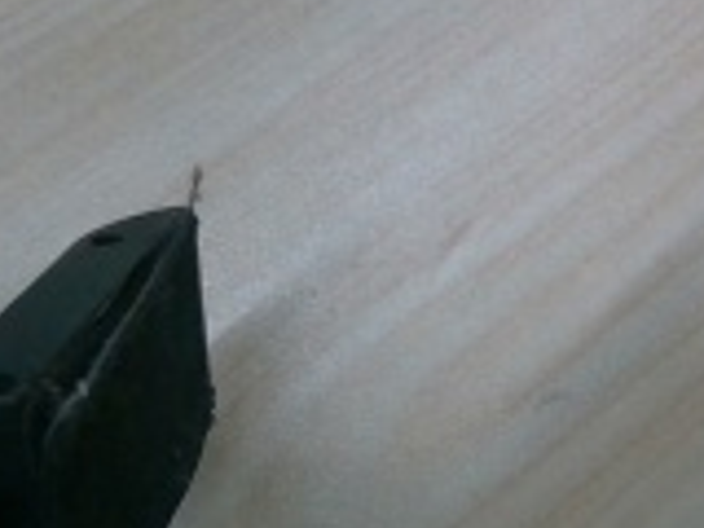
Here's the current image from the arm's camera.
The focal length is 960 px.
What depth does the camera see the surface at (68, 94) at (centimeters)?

About 12.9 centimeters from the camera.

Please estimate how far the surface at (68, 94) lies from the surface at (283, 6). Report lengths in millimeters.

~31 millimeters

